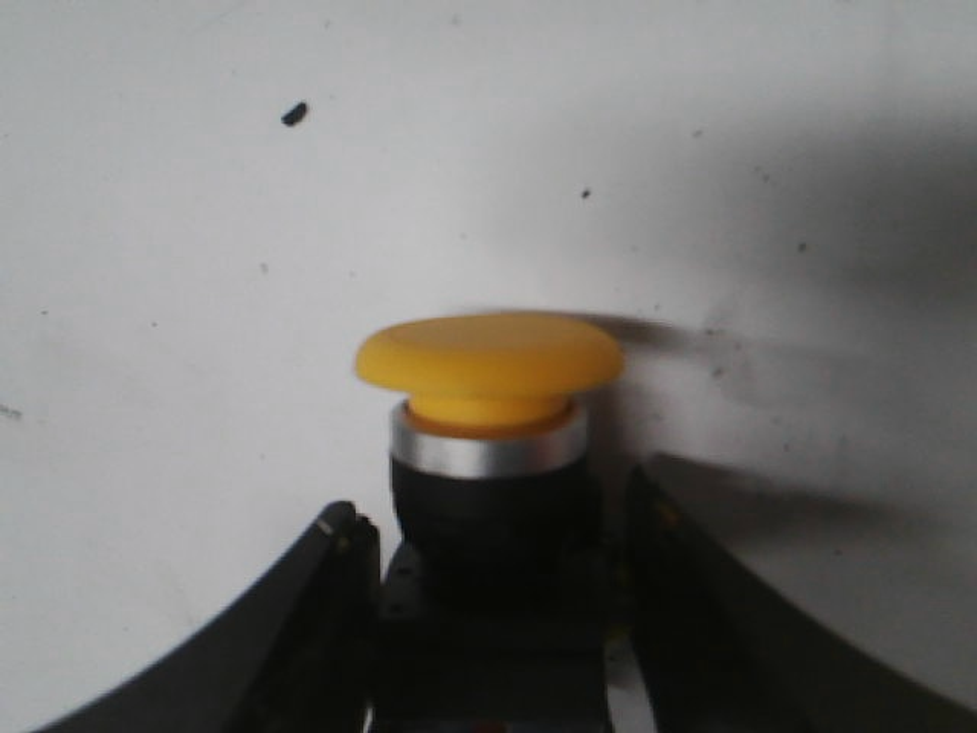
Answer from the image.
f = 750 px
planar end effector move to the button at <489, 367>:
Left by 0.1 inches / up by 1.3 inches
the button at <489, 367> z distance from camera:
4.0 inches
